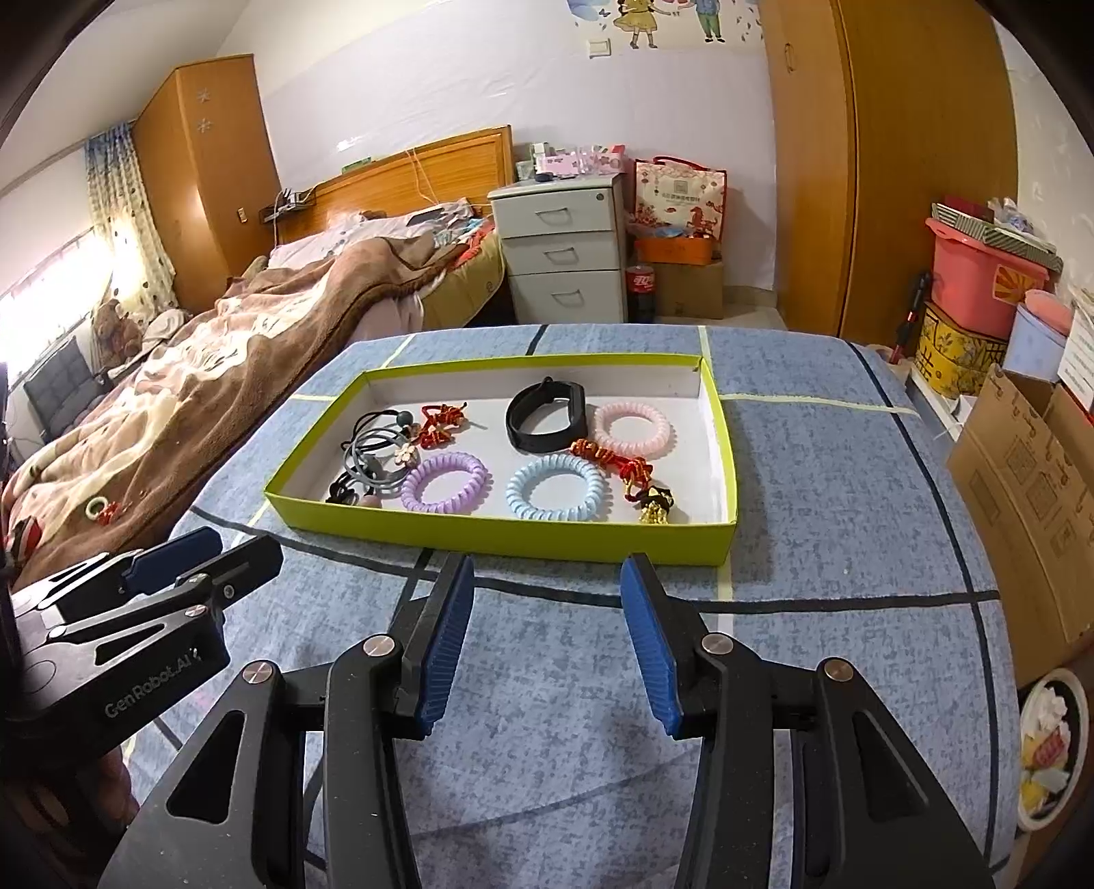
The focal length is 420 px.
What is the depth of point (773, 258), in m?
1.41
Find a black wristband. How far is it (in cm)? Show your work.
Pixel: (548, 390)
Opposite edges: (506, 419), (585, 411)
Apparent size = √((585 - 506)² + (419 - 411)²) = 79 px
Physical size ≈ 5.4 cm
Distance from the camera = focal length × physical size / apparent size = 420 × 5.4 / 79 = 28.7 cm
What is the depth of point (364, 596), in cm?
20.2
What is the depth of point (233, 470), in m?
0.31
